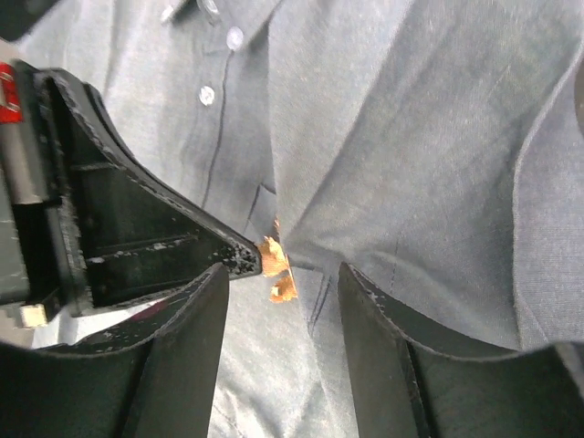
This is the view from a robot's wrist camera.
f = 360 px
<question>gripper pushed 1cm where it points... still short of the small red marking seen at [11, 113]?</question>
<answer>Yes.</answer>
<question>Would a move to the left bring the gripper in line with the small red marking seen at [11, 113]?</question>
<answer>Yes.</answer>
